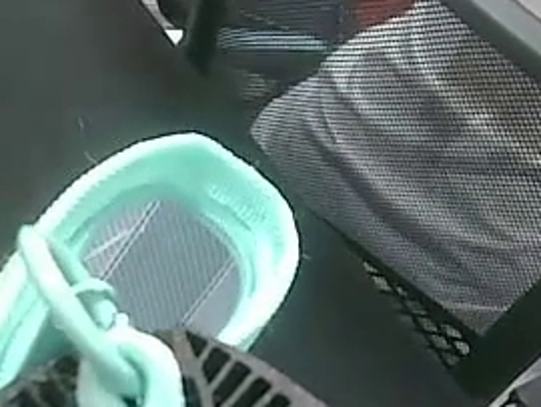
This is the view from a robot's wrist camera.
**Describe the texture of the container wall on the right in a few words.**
Fine see-through mesh

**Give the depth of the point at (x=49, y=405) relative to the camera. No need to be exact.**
Around 113 mm.

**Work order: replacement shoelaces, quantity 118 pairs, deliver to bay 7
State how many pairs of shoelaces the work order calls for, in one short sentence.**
The work order calls for 118 pairs.

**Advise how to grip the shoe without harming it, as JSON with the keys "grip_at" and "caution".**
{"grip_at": "the padded rim around the opening", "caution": "squeeze gently and keep the jaws clear of the laces"}

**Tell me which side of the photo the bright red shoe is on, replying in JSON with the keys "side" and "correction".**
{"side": "left", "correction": "The shoe is mint green, not bright red."}

